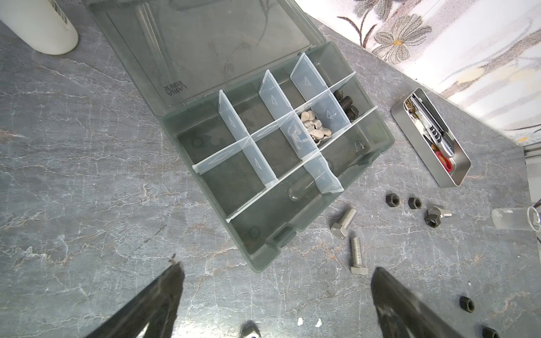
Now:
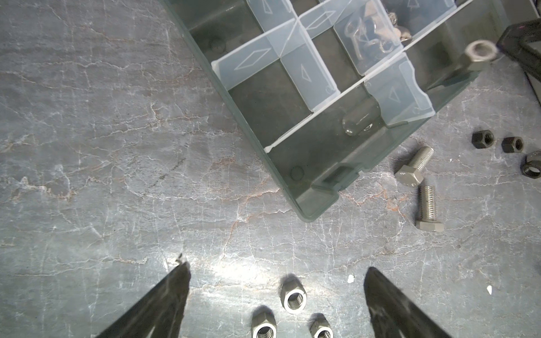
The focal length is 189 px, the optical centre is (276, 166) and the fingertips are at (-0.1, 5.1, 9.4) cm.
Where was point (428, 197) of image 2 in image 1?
[355, 246]
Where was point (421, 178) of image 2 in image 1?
[346, 233]
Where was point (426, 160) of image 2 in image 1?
[351, 218]
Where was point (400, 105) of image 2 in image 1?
[325, 181]
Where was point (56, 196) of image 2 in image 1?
[54, 261]
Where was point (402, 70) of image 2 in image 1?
[321, 161]
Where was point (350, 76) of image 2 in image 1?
[293, 159]
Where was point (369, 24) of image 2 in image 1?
[302, 128]
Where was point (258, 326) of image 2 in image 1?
out of view
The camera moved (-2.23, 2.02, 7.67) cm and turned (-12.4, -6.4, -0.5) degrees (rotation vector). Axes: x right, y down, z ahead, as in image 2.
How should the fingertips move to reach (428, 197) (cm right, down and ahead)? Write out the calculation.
Same point in image 1: (355, 246)
Lens distortion: small
Without the rotation = (355, 246) rotated by (12.4, 6.4, 0.5) degrees = (374, 205)
Parallax in x = 374 - 428 = -54 px
Pixels from centre = 374 - 276 = 98 px
Depth = (focal length · move right - pixels from centre · move ahead) / parallax = (189 · (-2.23) - 98 · 7.67) / (-54) = (-421.47 - 751.66) / (-54) = -1173.13 / (-54) = 21.7 cm
Right of the camera ≈ 17.4 cm
Down from the camera ≈ 3.3 cm
Offset = (right, down, depth) - fingertips = (17.4, 3.3, 21.7) - (-0.1, 5.1, 9.4) = (17.5, -1.8, 12.3) cm
If I closed now, would that point be between the fingertips? no
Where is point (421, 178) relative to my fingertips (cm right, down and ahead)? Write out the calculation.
Same point in image 1: (346, 233)
Lens distortion: small
Without the rotation = (346, 233) rotated by (12.4, 6.4, 0.5) degrees = (366, 192)
Parallax in x = 366 - 421 = -55 px
Pixels from centre = 366 - 276 = 90 px
Depth = (focal length · move right - pixels from centre · move ahead) / parallax = (189 · (-2.23) - 90 · 7.67) / (-55) = (-421.47 - 690.3) / (-55) = -1111.77 / (-55) = 20.2 cm
Right of the camera = (x - centre x) · depth / focal length = (421 - 276) · 20.2 / 189 = 15.5 cm
Down from the camera = (y - centre y) · depth / focal length = (178 - 166) · 20.2 / 189 = 1.3 cm
Offset = (right, down, depth) - fingertips = (15.5, 1.3, 20.2) - (-0.1, 5.1, 9.4) = (15.6, -3.8, 10.8) cm
If I closed now, would that point be between the fingertips? no
